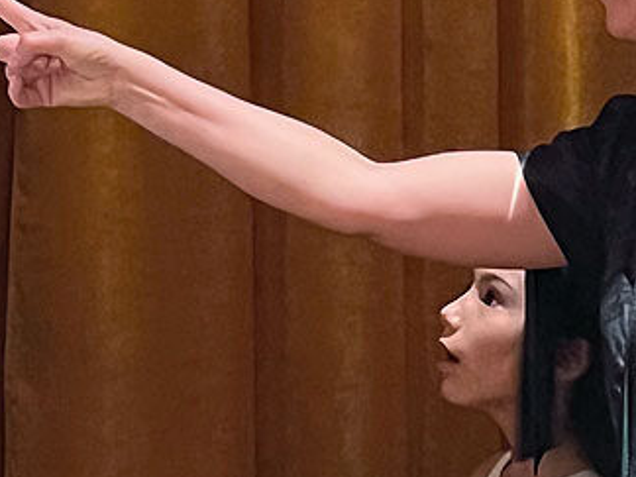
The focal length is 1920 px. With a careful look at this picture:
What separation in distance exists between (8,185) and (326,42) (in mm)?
428

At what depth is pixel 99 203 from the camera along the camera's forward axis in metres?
2.29

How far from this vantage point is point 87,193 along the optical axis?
229 cm

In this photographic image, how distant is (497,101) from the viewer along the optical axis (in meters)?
2.39

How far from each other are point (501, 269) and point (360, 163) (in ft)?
0.70

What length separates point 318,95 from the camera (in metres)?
2.32

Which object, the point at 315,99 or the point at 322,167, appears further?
the point at 315,99

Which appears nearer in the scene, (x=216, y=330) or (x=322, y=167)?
(x=322, y=167)

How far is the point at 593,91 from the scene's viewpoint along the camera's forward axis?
2374 mm

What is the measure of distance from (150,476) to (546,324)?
571 millimetres

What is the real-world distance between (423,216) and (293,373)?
18.6 inches

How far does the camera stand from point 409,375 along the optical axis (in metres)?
2.43

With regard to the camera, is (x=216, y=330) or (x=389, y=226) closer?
(x=389, y=226)

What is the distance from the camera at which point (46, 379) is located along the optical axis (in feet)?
7.63

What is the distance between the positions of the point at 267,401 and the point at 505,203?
56 cm

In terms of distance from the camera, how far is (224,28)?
231 cm

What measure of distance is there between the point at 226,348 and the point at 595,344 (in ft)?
1.68

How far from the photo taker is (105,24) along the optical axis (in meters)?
2.28

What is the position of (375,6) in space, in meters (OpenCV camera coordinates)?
(0.07, -0.28, 2.33)

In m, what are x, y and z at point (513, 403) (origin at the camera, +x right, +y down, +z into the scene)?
(0.21, 0.18, 2.08)

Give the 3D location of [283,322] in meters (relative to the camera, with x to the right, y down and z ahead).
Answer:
(-0.04, 0.10, 2.38)
